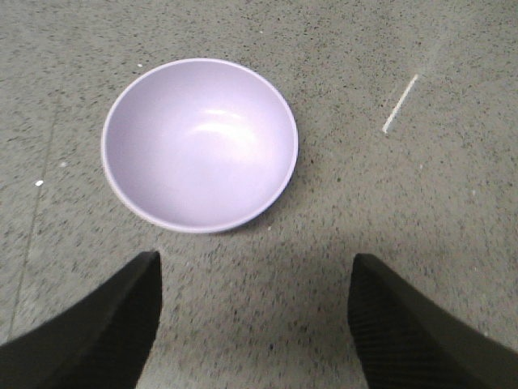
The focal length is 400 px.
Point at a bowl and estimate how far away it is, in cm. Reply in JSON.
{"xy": [200, 142], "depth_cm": 32.4}
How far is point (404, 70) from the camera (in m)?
0.390
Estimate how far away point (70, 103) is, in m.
0.347
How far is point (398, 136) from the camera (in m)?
0.359
